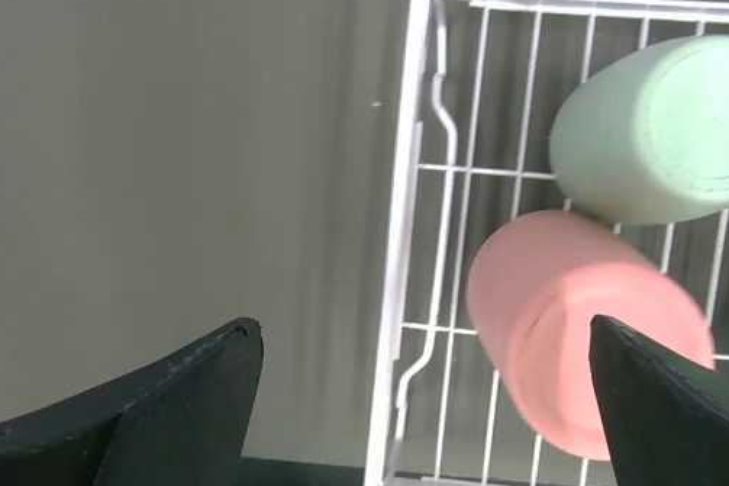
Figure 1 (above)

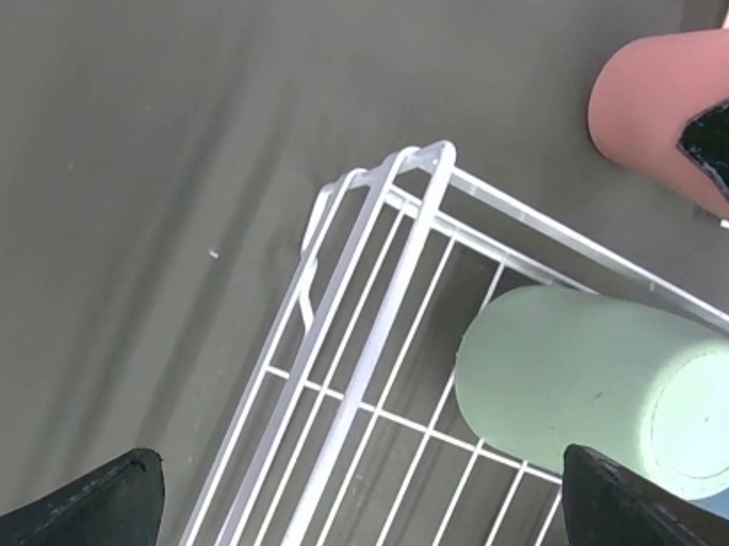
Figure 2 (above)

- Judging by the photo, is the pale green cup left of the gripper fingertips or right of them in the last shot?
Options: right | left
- right
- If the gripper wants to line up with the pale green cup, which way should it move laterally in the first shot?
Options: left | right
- right
